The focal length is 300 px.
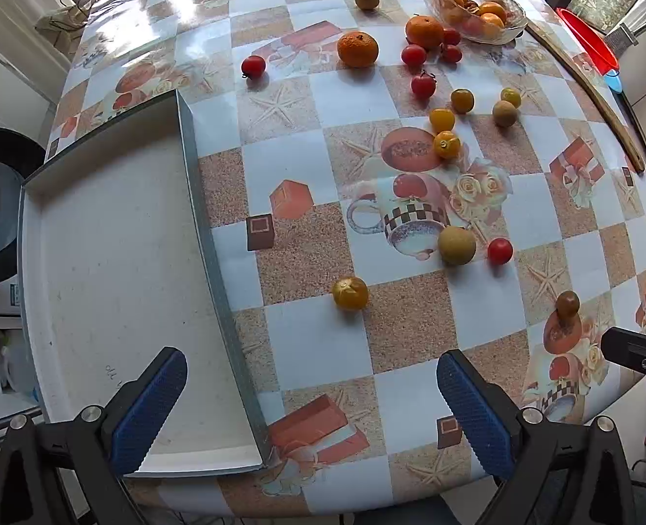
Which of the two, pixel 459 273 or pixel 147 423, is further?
pixel 459 273

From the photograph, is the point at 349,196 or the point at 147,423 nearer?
the point at 147,423

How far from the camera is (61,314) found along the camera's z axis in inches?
7.83

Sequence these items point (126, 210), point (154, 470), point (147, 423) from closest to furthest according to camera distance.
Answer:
1. point (147, 423)
2. point (154, 470)
3. point (126, 210)

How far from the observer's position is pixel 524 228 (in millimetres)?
208

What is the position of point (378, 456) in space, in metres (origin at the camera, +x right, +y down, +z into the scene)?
(0.041, 0.140, 0.184)

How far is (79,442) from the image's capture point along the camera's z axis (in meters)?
0.046

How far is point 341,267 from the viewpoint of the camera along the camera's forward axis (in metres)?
0.207

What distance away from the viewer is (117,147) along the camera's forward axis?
0.721 ft

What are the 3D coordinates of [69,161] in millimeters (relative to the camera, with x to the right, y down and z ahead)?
(-249, -101, 207)

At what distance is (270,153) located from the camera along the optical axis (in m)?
0.219

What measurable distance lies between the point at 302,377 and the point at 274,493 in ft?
0.331

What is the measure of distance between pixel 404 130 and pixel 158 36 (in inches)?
12.19

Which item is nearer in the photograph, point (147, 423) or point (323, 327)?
point (147, 423)

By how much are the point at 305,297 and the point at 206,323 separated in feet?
0.240

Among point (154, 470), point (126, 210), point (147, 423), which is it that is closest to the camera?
point (147, 423)

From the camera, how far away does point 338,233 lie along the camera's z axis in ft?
0.690

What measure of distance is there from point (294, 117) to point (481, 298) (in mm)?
202

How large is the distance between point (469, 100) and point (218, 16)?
0.286m

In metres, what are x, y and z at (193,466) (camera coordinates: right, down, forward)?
(-0.092, 0.148, 0.167)

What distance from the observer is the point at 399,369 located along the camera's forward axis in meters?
0.196

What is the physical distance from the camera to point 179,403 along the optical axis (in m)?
0.191

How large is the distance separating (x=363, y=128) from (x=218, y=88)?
0.137 metres
